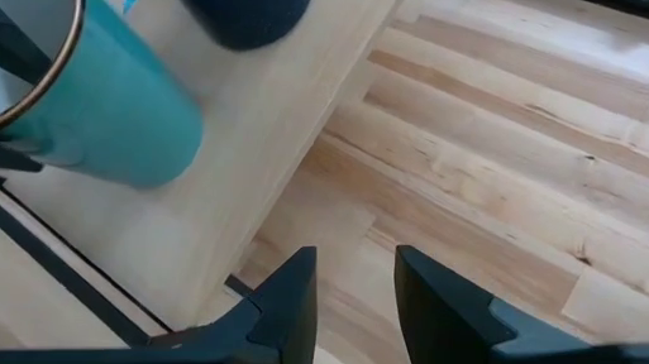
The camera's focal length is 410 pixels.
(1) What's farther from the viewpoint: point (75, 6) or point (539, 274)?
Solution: point (539, 274)
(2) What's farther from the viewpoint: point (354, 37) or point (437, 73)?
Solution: point (437, 73)
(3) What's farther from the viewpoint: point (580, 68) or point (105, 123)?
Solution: point (580, 68)
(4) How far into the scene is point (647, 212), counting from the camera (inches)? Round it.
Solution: 13
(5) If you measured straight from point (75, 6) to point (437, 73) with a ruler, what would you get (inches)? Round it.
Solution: 13
